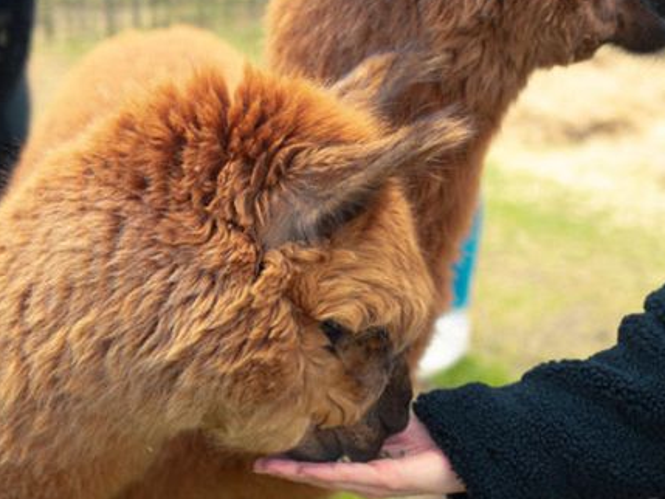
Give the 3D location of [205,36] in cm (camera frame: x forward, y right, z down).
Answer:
(349, -35, -59)

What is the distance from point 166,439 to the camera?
1.98 m

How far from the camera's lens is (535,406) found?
5.53 feet

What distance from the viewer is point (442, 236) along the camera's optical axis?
239 centimetres

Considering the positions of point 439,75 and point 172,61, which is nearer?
point 439,75

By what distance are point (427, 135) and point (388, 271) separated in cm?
24

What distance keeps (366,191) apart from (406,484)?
40 centimetres

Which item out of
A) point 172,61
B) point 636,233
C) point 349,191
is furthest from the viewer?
point 636,233

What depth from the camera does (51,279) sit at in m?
1.68

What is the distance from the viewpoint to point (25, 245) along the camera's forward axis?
5.70 feet

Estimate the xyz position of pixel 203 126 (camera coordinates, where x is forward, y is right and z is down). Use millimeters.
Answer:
(1699, -171, -165)

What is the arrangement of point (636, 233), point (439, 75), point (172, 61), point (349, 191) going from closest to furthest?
point (349, 191)
point (439, 75)
point (172, 61)
point (636, 233)

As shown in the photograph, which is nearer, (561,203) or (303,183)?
(303,183)

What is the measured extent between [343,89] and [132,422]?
1.95 feet

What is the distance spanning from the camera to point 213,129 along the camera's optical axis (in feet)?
5.56

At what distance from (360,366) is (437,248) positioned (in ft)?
2.12

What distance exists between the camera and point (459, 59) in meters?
2.29

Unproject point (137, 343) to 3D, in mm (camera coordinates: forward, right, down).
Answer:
(1659, -249, 118)

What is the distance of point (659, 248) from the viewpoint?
23.0ft

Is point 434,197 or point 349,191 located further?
point 434,197

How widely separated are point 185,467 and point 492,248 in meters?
4.80

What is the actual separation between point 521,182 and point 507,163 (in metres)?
0.51

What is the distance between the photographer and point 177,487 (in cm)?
229
